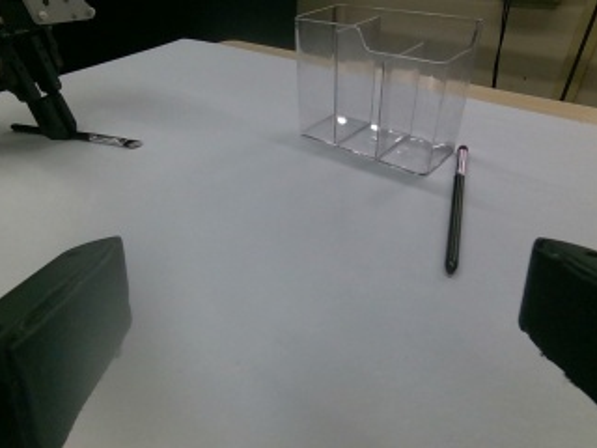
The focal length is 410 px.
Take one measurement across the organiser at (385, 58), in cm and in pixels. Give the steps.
Real span ~ 13.0 cm
Opposite edges: (300, 79), (465, 98)
Span in pixels = sqrt((465 - 300)**2 + (98 - 79)**2) = 166 px
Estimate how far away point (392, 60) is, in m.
0.274
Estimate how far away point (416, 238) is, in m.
0.255
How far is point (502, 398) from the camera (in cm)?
17.1
